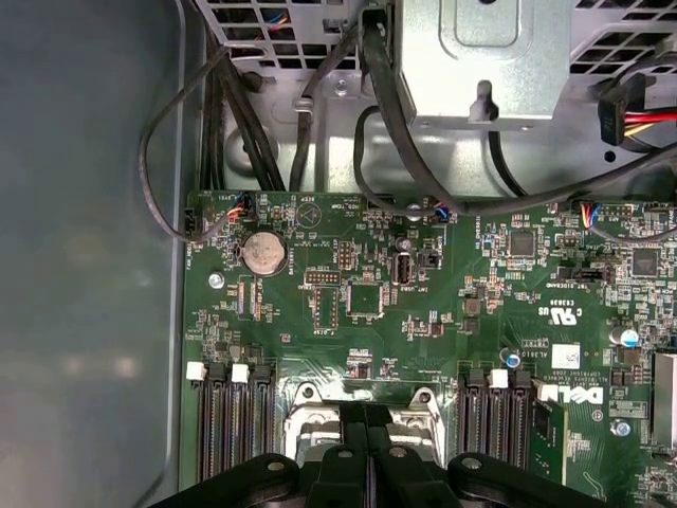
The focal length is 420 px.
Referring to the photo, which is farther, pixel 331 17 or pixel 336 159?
pixel 336 159

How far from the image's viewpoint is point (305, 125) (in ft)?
0.710

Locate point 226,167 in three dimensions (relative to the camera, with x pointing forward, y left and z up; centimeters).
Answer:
(22.0, 5.9, 4.8)

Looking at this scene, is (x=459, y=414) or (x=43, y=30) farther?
(x=459, y=414)

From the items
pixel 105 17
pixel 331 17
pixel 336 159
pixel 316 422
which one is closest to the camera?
pixel 105 17

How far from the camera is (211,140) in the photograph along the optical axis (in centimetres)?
21.8

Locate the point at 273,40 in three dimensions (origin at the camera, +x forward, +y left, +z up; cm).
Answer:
(18.2, 2.9, 9.6)

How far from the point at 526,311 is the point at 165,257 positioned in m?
0.171

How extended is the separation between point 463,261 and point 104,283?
0.152 m

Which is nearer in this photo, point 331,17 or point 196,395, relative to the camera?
point 331,17

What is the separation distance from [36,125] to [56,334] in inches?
2.32

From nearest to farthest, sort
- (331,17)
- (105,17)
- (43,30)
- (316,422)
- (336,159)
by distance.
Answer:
(43,30) < (105,17) < (331,17) < (316,422) < (336,159)

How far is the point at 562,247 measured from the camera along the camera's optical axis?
0.198m

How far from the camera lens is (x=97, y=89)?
13.8 cm

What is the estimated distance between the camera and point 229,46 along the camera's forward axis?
0.188m

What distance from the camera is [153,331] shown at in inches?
7.19

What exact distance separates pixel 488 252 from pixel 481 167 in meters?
0.045

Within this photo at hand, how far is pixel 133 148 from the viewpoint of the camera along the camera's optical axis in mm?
161

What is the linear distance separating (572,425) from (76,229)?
0.223 m

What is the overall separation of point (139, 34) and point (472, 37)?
0.126 meters

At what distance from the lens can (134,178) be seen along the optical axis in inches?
6.42

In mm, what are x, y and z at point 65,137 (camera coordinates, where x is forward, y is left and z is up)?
(123, 81, 36)

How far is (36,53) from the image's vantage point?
111 mm
